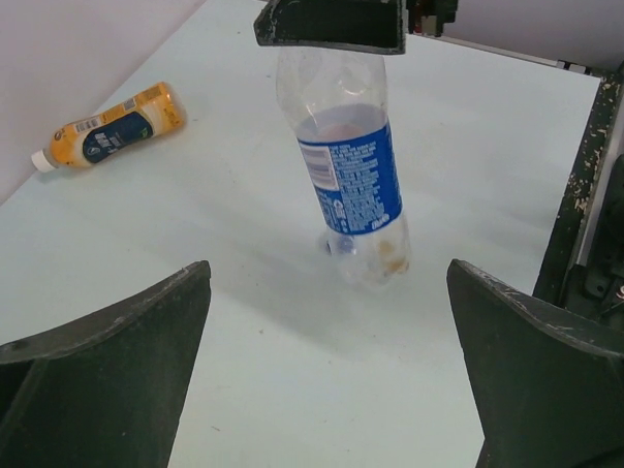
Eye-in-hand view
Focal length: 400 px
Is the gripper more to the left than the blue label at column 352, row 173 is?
yep
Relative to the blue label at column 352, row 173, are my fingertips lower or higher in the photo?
The fingertips are lower in the photo.
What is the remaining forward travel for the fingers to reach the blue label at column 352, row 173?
Looks like 4.3in.
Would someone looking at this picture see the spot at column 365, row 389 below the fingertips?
Yep.
